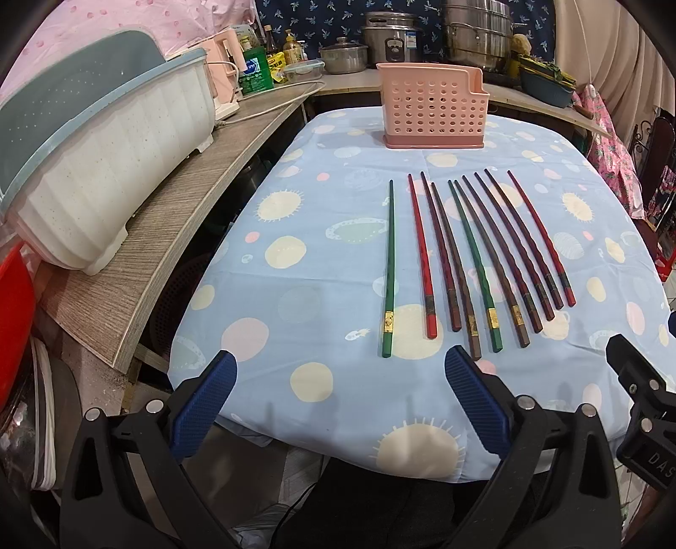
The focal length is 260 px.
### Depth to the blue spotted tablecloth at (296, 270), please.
That's 0.268 meters.

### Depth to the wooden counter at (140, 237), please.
That's 0.253 meters.

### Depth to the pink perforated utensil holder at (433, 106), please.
That's 0.328 meters.

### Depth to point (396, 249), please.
That's 0.266 meters.

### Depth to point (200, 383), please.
That's 0.079 meters.

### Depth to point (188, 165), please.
That's 0.357 meters.

